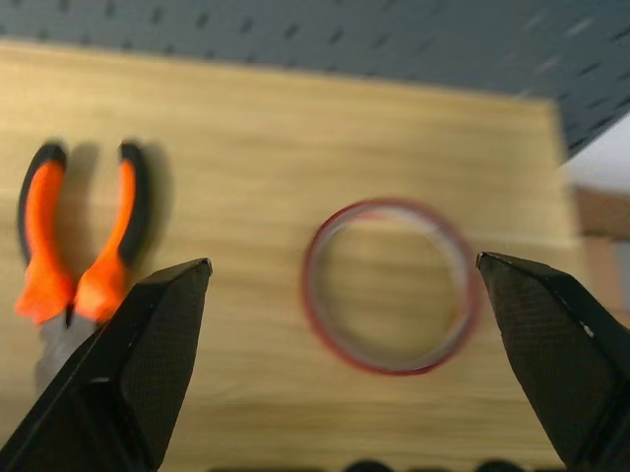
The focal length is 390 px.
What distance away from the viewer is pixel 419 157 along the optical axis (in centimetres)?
23.2

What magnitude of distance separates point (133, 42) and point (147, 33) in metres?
0.01

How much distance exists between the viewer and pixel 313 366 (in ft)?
0.60

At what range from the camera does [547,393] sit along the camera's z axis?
75mm

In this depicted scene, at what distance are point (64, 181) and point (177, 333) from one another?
0.16 m

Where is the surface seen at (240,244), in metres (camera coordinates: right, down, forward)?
(-0.036, 0.004, 0.200)

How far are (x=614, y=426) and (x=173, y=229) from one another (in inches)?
7.28

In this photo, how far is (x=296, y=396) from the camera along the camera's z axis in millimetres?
176

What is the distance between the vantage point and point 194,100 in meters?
0.23

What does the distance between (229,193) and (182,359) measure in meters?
0.14

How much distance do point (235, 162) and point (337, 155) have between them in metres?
0.06

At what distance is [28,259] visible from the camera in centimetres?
17.4

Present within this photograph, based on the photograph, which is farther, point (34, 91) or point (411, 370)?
point (34, 91)

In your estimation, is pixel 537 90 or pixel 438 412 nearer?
pixel 438 412

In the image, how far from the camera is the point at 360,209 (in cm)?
21.3

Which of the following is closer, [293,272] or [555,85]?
[293,272]

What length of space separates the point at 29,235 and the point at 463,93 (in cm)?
25.4

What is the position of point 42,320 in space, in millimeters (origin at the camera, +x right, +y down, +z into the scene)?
(-116, 37, 167)

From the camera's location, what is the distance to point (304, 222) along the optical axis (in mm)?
208

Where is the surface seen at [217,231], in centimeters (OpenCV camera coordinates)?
(-4.8, -0.2, 20.1)

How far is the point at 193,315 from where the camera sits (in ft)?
0.30
